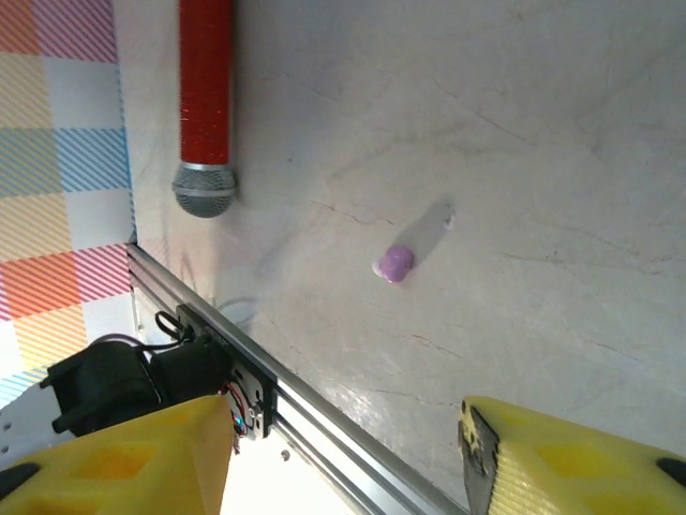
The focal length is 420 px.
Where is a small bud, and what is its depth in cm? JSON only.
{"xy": [394, 261], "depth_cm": 23.3}
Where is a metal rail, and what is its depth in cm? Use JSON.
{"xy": [322, 429], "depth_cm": 33.8}
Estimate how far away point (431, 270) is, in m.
0.227
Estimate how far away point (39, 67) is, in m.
0.529
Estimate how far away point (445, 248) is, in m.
0.217
